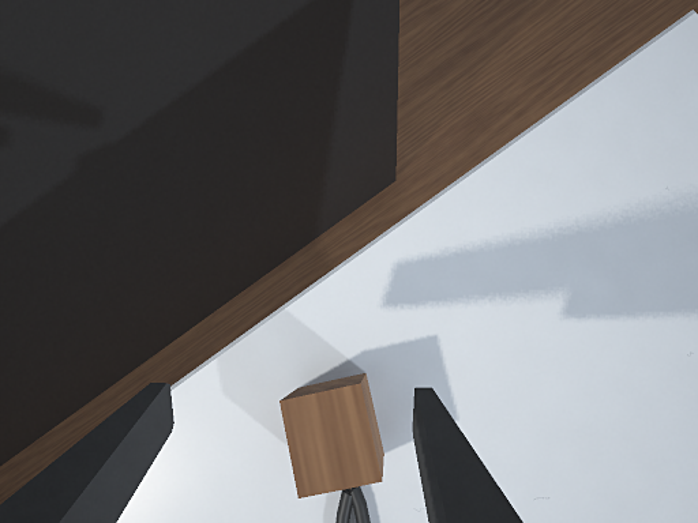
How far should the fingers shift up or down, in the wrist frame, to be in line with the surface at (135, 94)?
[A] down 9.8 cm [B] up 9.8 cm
[B] up 9.8 cm
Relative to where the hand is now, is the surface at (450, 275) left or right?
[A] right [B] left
[A] right
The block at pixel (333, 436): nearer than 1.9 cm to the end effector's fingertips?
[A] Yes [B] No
[B] No
